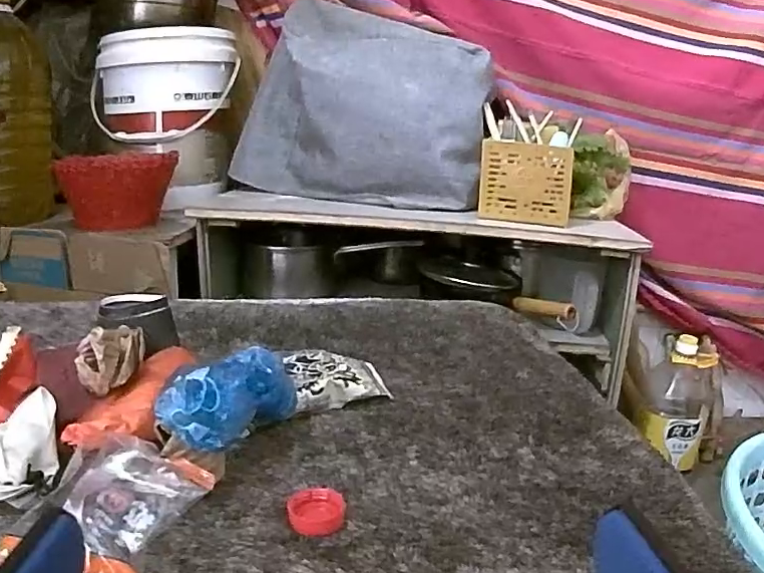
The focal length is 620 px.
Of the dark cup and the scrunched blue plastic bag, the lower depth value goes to the scrunched blue plastic bag.
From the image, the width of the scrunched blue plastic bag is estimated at 4.4 cm.
